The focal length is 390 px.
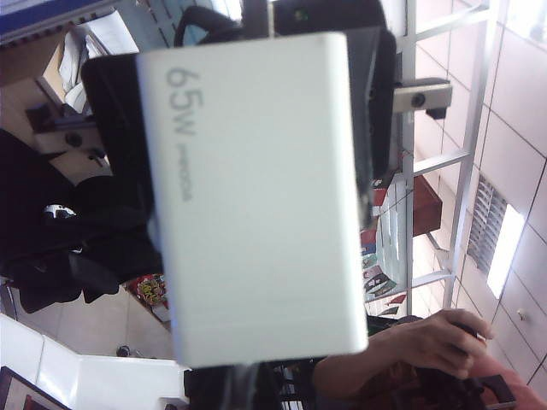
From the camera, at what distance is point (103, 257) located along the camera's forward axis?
3.642 ft

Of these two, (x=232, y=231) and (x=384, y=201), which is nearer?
(x=232, y=231)

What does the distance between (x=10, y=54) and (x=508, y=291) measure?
131.28 inches

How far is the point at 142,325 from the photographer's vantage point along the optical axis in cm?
239.7

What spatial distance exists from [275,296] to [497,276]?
11.251 ft

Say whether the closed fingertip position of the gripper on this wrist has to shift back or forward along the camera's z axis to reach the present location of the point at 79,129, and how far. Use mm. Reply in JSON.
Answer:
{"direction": "forward", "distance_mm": 68}

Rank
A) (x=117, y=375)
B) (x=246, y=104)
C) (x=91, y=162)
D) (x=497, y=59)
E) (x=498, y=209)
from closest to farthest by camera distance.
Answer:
(x=246, y=104), (x=117, y=375), (x=91, y=162), (x=497, y=59), (x=498, y=209)

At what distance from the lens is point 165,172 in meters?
0.072

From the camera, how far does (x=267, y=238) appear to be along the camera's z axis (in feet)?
0.249

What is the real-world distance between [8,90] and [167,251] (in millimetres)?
1373

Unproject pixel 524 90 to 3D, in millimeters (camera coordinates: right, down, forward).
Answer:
(1307, -618, 2092)

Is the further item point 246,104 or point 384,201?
point 384,201

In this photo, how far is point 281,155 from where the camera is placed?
7.4 centimetres

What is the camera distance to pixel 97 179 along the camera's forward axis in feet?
4.551

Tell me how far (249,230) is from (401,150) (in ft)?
7.134

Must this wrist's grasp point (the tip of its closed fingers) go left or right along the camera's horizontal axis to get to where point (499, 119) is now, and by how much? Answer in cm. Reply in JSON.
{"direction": "right", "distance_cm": 133.1}

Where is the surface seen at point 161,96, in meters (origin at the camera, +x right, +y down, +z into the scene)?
(-0.021, -0.019, 0.069)

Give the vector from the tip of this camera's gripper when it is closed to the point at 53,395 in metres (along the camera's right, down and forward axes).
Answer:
(-0.320, 0.236, 0.468)

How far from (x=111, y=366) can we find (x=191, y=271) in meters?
0.712

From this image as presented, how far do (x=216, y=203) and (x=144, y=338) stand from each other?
2579 mm

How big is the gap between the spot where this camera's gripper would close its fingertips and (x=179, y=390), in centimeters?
69.3

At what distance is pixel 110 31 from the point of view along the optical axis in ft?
4.835

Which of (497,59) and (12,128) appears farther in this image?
(497,59)

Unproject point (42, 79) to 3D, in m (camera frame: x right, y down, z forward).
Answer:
(-0.714, -0.378, 1.165)

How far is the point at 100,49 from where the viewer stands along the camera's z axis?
1394 millimetres

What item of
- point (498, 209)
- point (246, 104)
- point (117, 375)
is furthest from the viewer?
point (498, 209)

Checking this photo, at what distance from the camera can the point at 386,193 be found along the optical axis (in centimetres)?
231.8
